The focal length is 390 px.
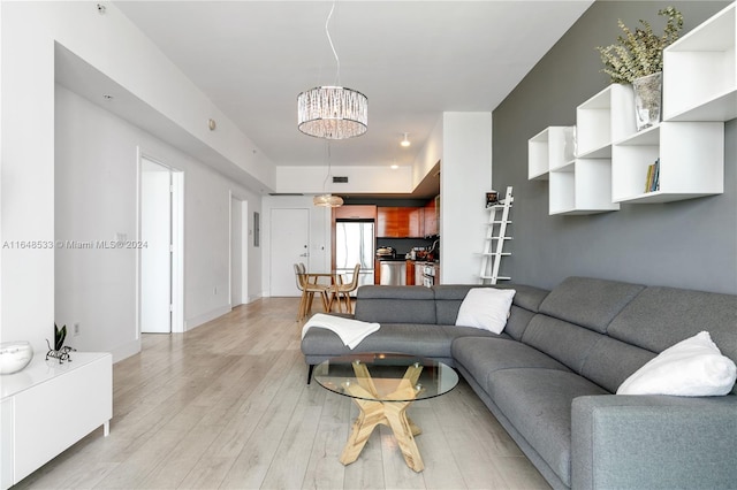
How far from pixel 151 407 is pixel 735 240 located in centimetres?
347

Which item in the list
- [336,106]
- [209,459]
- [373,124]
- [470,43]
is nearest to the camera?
[209,459]

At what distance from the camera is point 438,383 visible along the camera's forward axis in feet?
6.90

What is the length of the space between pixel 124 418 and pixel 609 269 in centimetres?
337

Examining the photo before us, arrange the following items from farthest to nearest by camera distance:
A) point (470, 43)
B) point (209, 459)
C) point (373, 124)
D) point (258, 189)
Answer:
1. point (258, 189)
2. point (373, 124)
3. point (470, 43)
4. point (209, 459)

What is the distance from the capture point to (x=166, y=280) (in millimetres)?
5008

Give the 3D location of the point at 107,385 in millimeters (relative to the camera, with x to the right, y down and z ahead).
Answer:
(-1509, 816, 2232)

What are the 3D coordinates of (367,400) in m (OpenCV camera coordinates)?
(0.00, 0.80, 1.97)

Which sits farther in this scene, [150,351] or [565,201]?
[150,351]

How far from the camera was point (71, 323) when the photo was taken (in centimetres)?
321

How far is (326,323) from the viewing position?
323cm

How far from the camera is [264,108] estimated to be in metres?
5.03

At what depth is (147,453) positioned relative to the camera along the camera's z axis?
6.79 ft

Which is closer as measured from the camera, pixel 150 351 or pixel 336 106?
pixel 336 106

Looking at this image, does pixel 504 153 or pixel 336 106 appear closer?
pixel 336 106

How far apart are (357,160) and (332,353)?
216 inches

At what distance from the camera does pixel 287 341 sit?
15.2 ft

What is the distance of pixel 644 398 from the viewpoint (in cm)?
133

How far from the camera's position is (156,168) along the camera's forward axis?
4.93 m

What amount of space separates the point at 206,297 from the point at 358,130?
163 inches

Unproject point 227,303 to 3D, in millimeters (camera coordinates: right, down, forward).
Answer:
(-2435, 1004, 6660)

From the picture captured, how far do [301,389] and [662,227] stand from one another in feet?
8.70

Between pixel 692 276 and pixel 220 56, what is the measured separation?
13.2 feet
